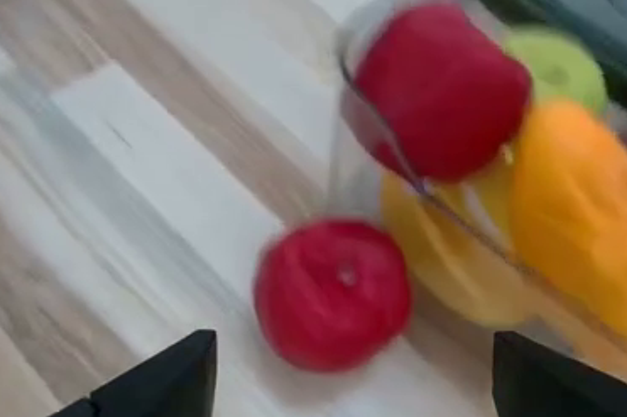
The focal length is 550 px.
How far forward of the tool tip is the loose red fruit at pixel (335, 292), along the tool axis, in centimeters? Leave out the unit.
9.6
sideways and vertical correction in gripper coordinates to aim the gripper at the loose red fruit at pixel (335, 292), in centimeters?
right by 0.2, then down by 3.0
